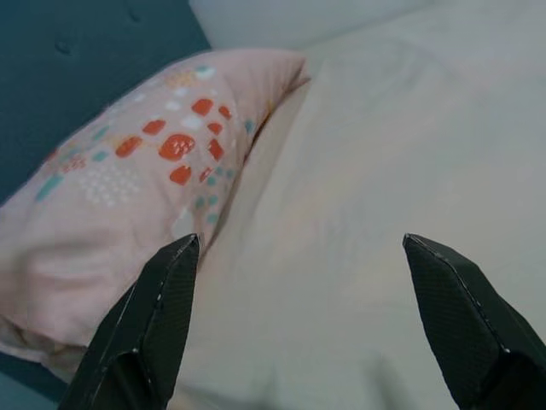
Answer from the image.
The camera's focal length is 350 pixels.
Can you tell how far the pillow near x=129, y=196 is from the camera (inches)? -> 13.8 in
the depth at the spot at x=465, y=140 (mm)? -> 372 mm
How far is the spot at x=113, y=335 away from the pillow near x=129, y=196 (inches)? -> 12.1 in
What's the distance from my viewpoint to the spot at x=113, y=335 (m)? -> 0.070 m
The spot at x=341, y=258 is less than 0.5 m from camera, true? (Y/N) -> Y
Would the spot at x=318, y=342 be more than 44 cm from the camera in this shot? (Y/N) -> N
